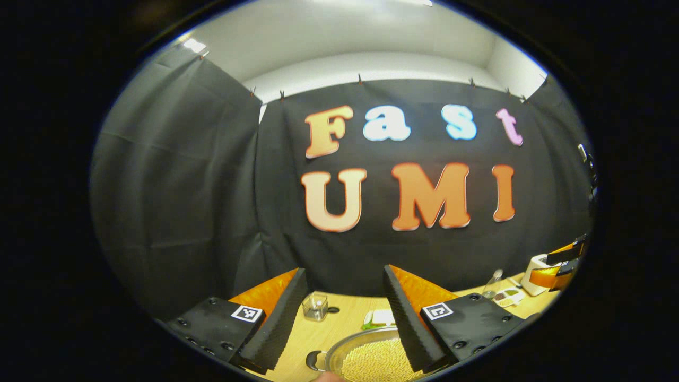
### How far apart are the spot at x=348, y=251 and the spot at x=359, y=111 in real space, point to point?
A. 1.565 meters
B. 3.257 meters
C. 0.752 meters
D. 0.362 meters
C

### what is distance of the spot at x=467, y=163 to the camera
A. 1.064 meters
B. 0.301 meters
C. 0.566 meters
C

### What is the direct line distance between the spot at x=467, y=163 and the spot at x=302, y=147?
A. 0.152 meters
B. 0.800 meters
C. 0.264 meters
D. 0.460 meters
B

### Which sits closer to the camera, the spot at x=302, y=147 or the spot at x=348, y=208, in this frame?
A. the spot at x=302, y=147
B. the spot at x=348, y=208
B

### how far away is the spot at x=435, y=276 from the camera in this shot
A. 0.215 meters
B. 0.132 meters
C. 0.351 meters
D. 0.573 meters
D

### i need the depth for the spot at x=359, y=111
A. 0.753 meters
B. 1.337 meters
C. 0.424 meters
A

### If you stretched a string from the spot at x=348, y=208 straight to the spot at x=435, y=276, how long would it be?
A. 0.544 meters
B. 0.318 meters
C. 0.186 meters
A

